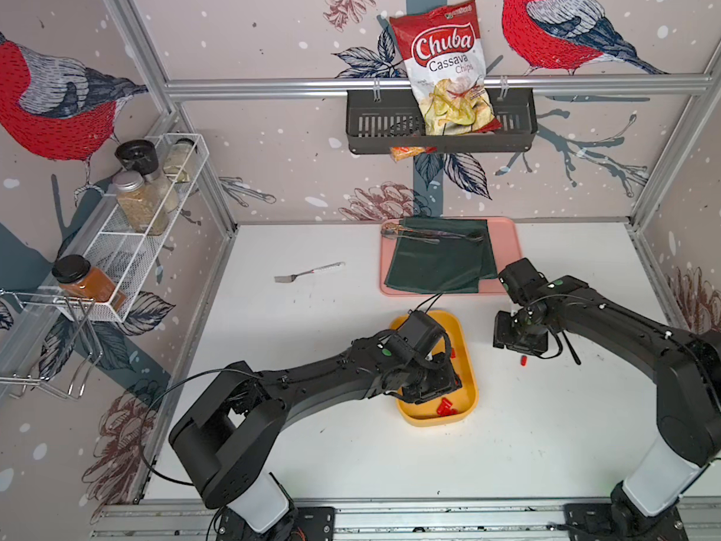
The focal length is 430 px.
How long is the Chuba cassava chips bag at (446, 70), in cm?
24.9
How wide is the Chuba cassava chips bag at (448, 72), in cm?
16.0
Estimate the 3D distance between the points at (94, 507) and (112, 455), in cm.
8.5
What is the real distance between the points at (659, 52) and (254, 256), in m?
1.087
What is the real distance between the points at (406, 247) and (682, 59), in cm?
77.0
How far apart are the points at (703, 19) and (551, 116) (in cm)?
33.7
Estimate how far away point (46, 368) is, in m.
0.675
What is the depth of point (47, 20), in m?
0.673
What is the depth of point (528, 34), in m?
0.902
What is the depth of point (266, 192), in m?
1.211
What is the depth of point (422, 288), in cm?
107.8
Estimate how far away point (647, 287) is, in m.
1.097
